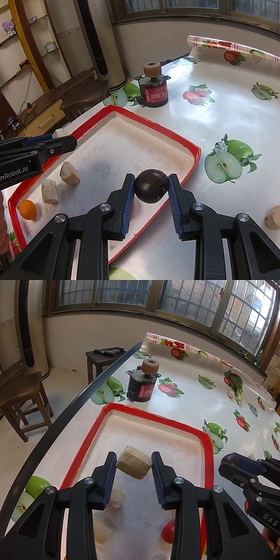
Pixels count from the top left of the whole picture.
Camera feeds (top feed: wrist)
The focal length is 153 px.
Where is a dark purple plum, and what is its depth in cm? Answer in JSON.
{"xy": [151, 185], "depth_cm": 11.1}
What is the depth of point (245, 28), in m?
0.740
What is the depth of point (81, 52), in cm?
166.4
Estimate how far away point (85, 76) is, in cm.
132.8
